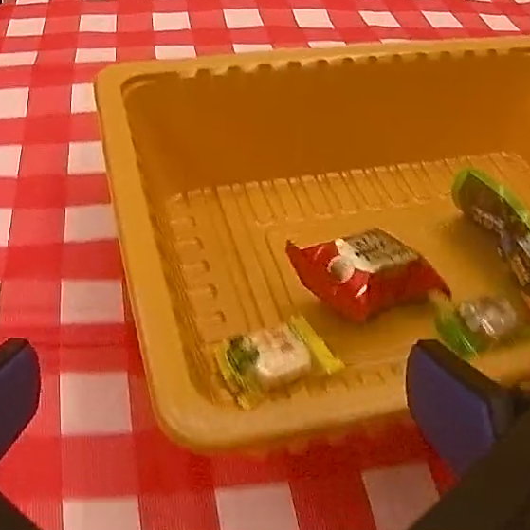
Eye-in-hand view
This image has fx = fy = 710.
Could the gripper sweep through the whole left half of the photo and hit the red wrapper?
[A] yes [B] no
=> B
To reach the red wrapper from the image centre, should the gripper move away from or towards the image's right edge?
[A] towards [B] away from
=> A
